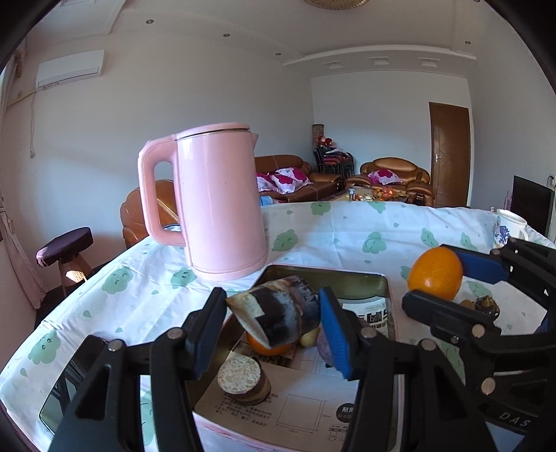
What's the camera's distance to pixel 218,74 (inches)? 89.6 inches
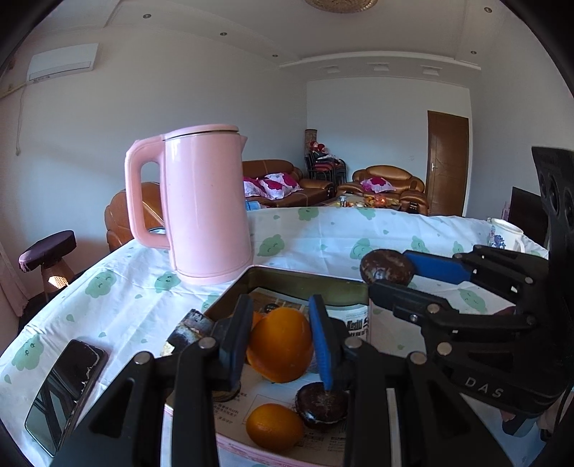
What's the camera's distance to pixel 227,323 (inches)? 3.6 inches
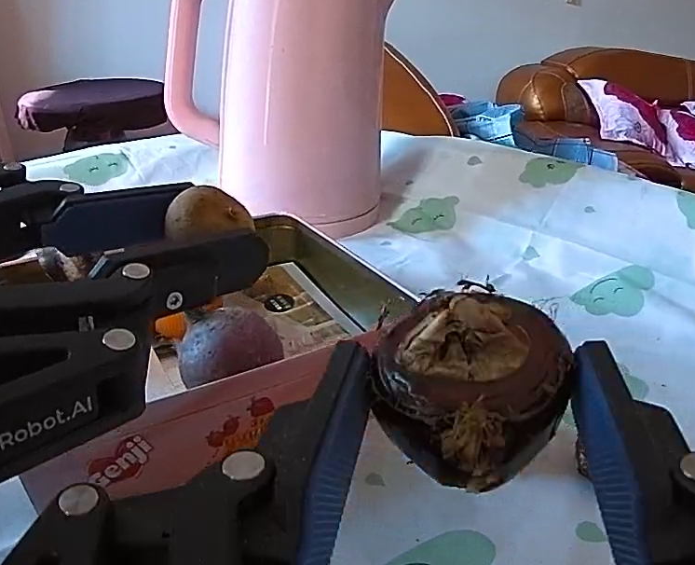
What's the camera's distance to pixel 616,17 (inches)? 103.6 inches
